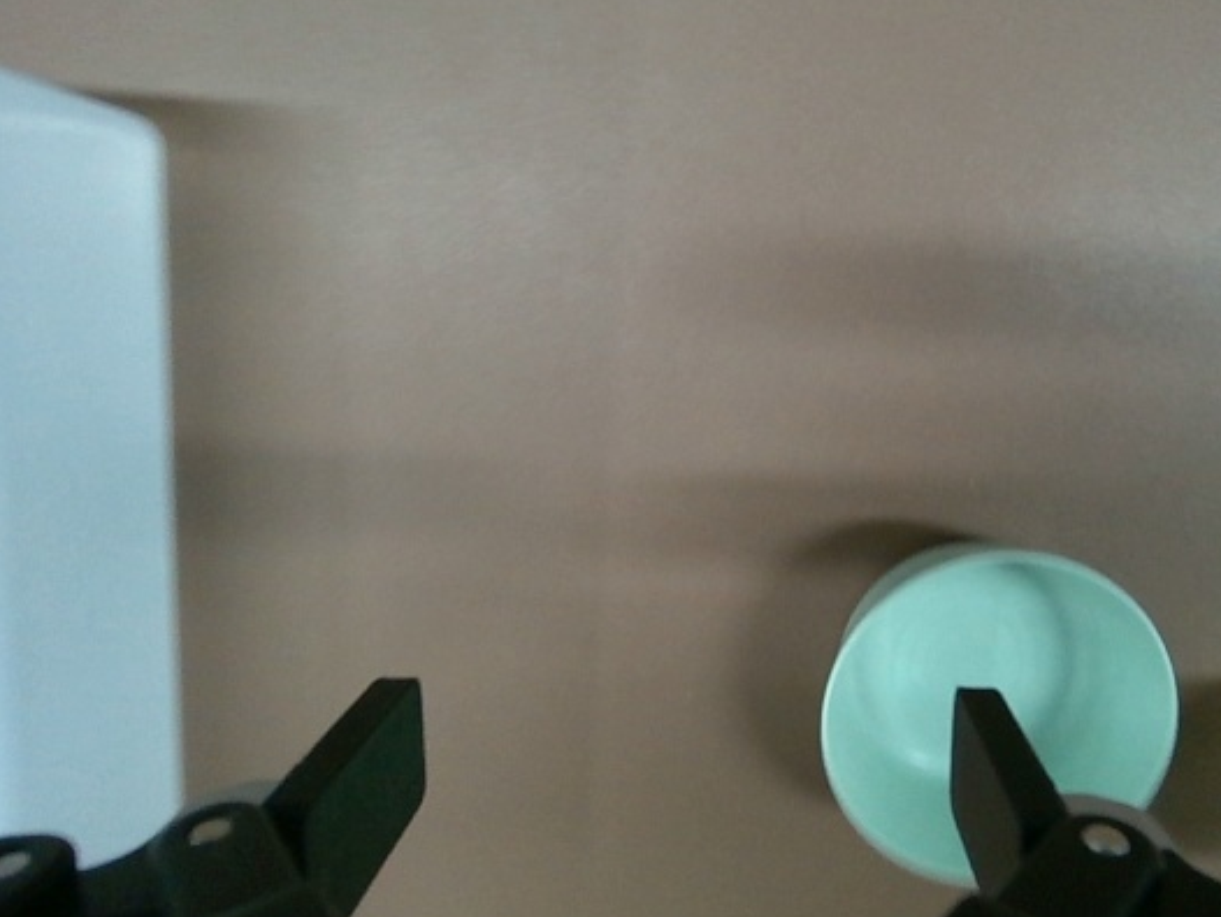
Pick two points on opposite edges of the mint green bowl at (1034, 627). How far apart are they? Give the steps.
Actual size ~ 12.3 cm
Edge pixels: (828, 774), (1153, 624)
Apparent size = sqrt((1153 - 828)**2 + (774 - 624)**2) = 358 px
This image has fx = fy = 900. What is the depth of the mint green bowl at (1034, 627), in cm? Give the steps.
Depth = focal length * actual size / apparent size = 900 * 12.3 / 358 = 30.9 cm
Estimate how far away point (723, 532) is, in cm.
33.3
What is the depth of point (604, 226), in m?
0.32
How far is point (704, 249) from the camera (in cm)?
31.7
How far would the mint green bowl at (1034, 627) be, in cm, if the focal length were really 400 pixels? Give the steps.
Depth = focal length * actual size / apparent size = 400 * 12.3 / 358 = 13.7 cm
